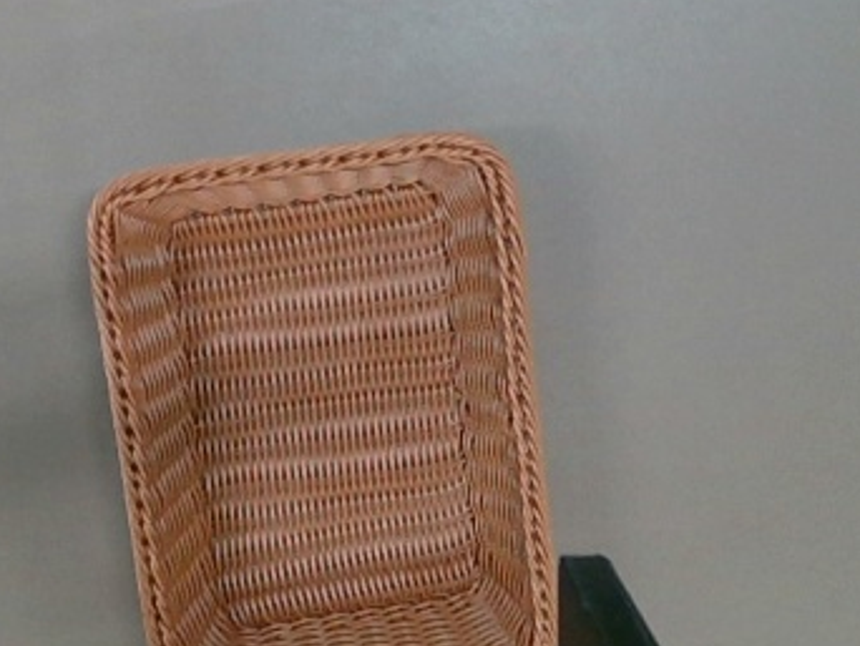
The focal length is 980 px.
* **claw tip to the wicker basket at (313, 312) distance:** 17.4 inches
